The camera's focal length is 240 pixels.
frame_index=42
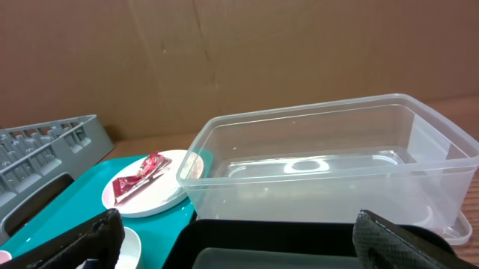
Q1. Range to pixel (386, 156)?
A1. Its depth is about 39.6 cm.

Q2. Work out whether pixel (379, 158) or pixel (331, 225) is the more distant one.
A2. Pixel (379, 158) sits farther back.

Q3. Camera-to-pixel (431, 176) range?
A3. It's roughly 22.7 cm from the lens.

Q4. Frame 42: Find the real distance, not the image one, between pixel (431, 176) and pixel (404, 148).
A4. 18.3 cm

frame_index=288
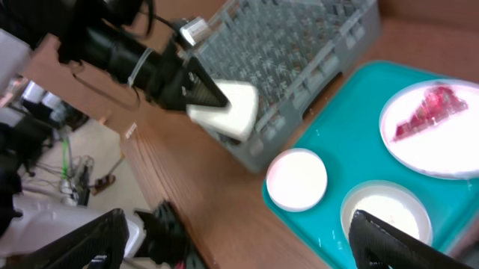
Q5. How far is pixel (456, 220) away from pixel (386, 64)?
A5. 33.2 cm

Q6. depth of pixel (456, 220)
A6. Approximately 36.4 cm.

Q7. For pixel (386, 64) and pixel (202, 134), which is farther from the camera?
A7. Pixel (202, 134), I'd say.

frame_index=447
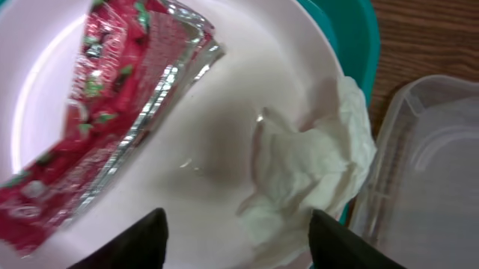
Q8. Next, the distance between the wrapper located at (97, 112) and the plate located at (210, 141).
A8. Roughly 5.6 cm.

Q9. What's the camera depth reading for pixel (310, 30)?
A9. About 11.5 cm.

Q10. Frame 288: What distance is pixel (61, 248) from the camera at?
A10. 6.3 cm from the camera.

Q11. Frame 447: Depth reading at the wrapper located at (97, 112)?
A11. Roughly 11.3 cm.

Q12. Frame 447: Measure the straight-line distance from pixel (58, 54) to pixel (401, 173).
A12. About 19.6 cm apart.

